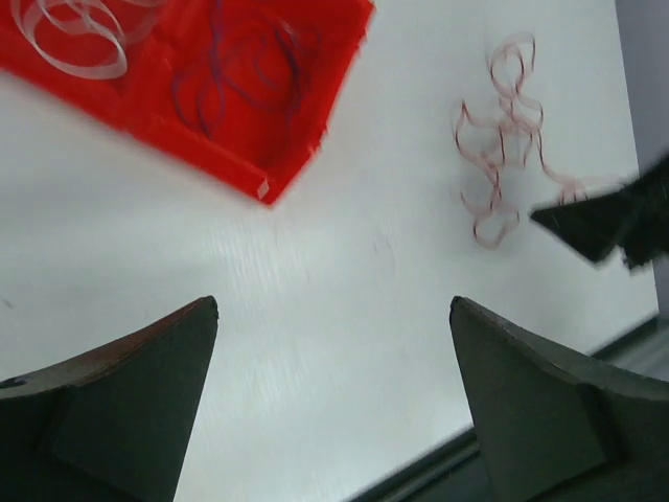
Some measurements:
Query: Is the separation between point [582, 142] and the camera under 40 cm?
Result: no
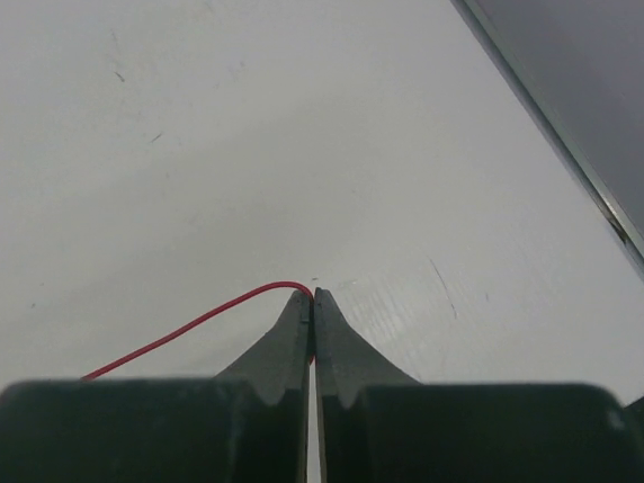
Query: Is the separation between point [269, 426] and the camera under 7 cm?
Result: yes
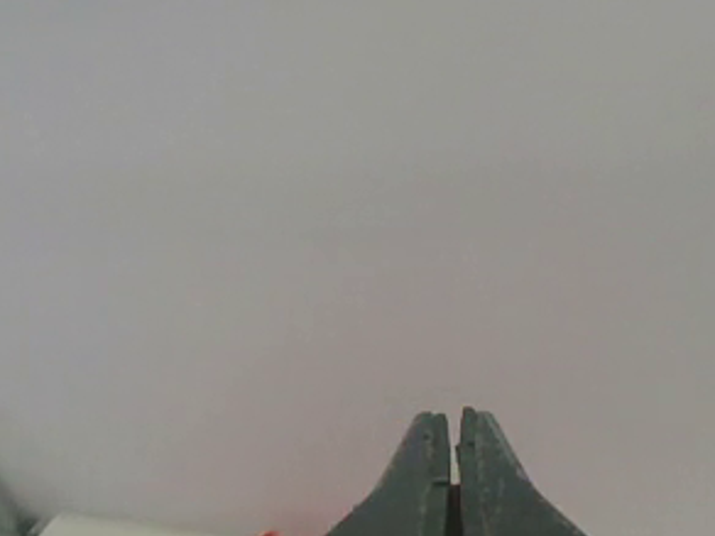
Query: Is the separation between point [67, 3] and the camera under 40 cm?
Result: no
